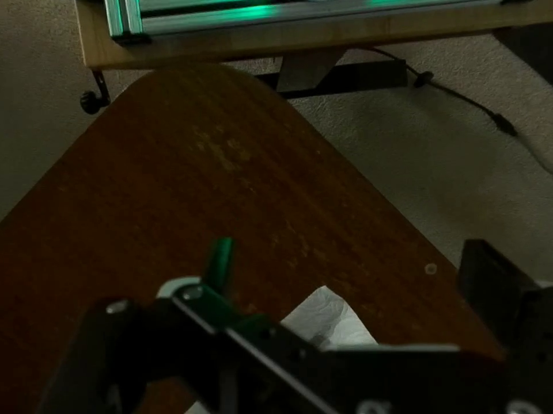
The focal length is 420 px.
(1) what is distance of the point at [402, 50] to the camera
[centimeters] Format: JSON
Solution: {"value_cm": 124.0}
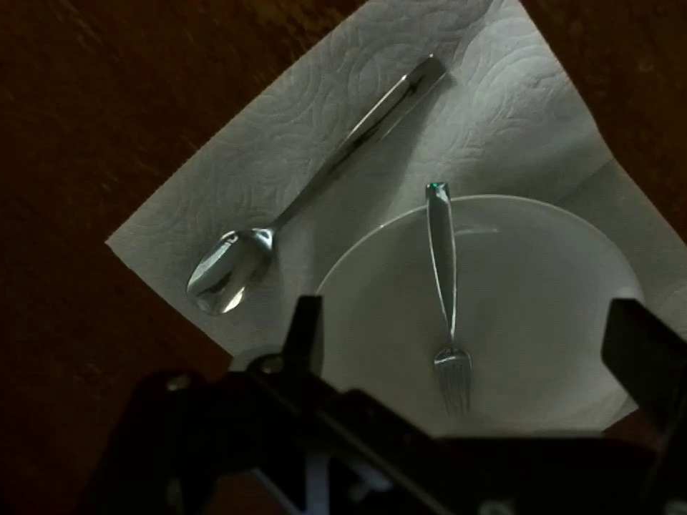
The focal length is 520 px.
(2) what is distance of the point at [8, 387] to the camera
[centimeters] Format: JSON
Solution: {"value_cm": 39.3}
